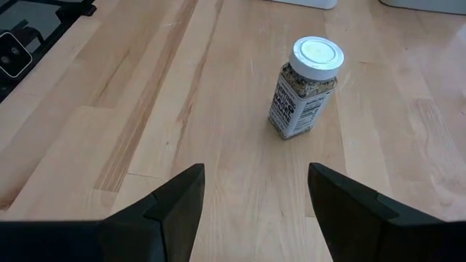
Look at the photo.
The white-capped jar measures 54 mm across.
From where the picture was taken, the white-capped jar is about 210 mm away.
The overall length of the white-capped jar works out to 109 mm.
